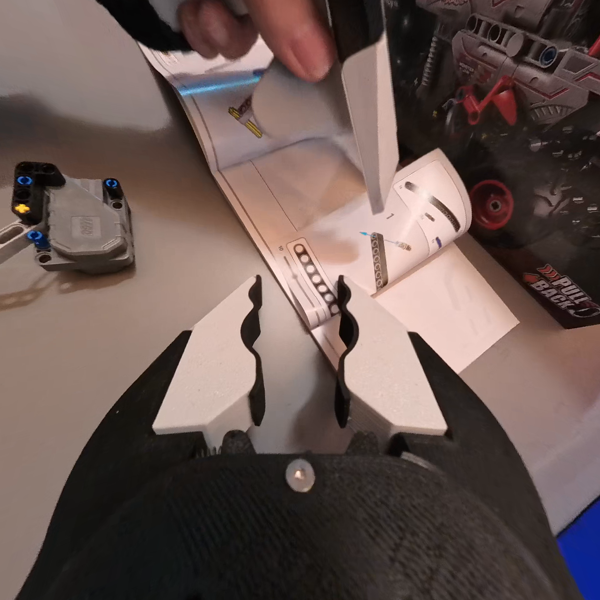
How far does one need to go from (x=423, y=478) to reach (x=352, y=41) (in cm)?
12.5

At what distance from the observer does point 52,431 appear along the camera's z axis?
122 millimetres

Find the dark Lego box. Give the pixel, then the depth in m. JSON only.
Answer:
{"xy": [526, 156], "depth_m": 0.139}

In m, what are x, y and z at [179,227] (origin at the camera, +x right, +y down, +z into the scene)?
(-0.078, -0.047, 0.163)

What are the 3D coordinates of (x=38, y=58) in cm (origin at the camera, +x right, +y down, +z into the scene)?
(-19.7, -18.2, 19.0)

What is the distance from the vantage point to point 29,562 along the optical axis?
107mm

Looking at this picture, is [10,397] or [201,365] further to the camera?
[10,397]

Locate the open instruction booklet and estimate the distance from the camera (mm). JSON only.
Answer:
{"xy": [324, 194], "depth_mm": 184}

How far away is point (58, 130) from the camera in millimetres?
173

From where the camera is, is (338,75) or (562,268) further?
(562,268)

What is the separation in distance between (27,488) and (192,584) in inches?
5.47

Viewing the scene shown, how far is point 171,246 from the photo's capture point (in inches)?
6.26

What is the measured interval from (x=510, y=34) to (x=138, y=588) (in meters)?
0.224

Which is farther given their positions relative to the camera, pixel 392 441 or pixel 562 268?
pixel 562 268

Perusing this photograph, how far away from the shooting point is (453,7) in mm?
129

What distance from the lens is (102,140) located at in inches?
6.91

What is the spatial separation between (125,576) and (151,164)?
208 millimetres

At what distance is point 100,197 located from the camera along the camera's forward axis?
13.7 cm

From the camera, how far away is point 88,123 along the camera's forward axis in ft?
0.585
